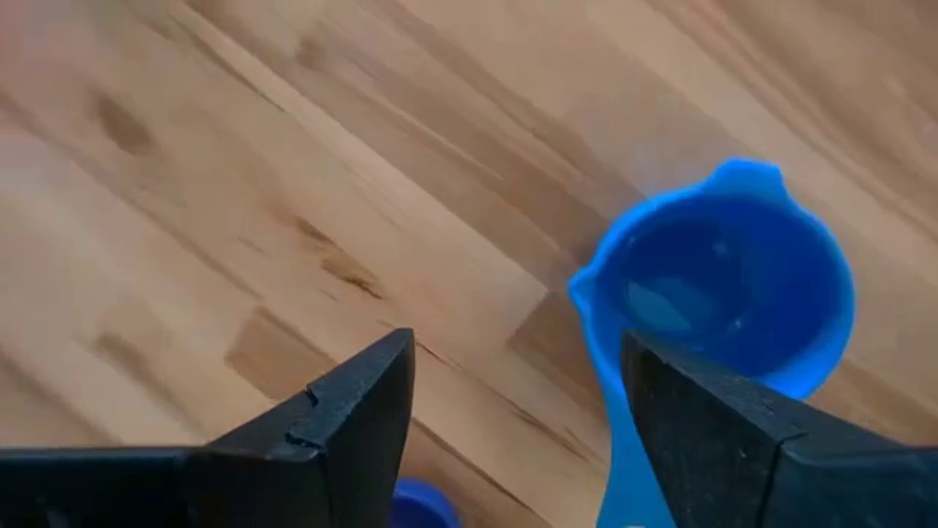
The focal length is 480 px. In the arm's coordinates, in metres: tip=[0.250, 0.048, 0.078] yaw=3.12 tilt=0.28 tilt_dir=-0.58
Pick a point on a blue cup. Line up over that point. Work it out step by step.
Blue cup: pixel (718, 272)
Where the gripper would land: (557, 266)
Error right in the image ≈ 0.062 m
Error up in the image ≈ 0.001 m
Image right, in the arm's axes = (cos(yaw), sin(yaw)) = (cos(3.12), sin(3.12)) = (-1.000, 0.022)
Image up, in the arm's axes = (-sin(yaw), cos(yaw)) = (-0.022, -1.000)
Move = error right × image right + error up × image up = 0.062 × (-1.000, 0.022) + 0.001 × (-0.022, -1.000) = (-0.062, 0.000) m
Goal = tip + move = (0.250, 0.048) + (-0.062, 0.000) = (0.188, 0.048) m
Distance to move = √((-0.062)² + 0.000²) = 0.062 m
Lined up before the move (within 0.02 m)? 0.062 ≥ 0.02, so no
